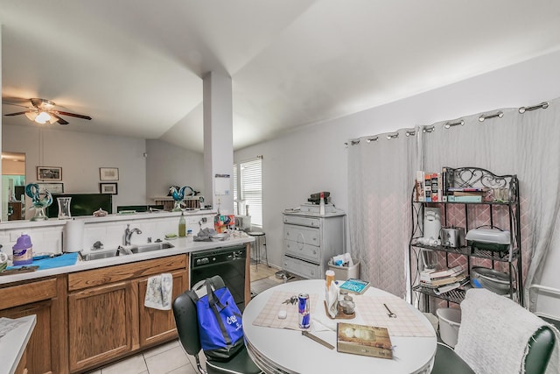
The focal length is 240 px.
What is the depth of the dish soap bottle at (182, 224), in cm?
279.1
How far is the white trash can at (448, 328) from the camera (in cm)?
212.3
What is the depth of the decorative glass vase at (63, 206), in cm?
227.3
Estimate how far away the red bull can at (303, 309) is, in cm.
132.3
